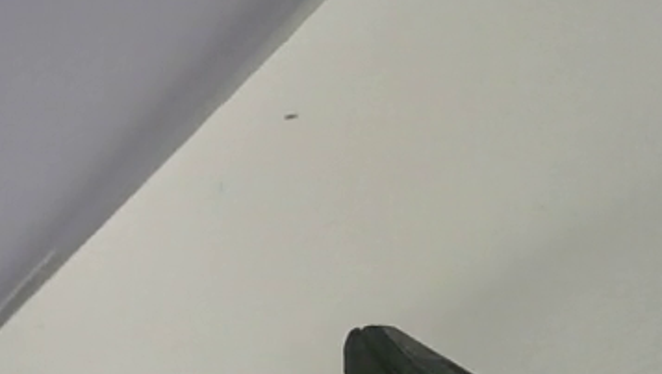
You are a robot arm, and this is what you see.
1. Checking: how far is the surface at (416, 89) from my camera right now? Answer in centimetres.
52.1
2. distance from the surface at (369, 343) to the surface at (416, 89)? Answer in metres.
0.398
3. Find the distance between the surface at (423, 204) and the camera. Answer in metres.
0.486
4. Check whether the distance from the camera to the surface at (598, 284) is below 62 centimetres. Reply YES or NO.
YES
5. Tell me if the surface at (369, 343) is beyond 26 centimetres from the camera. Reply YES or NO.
NO
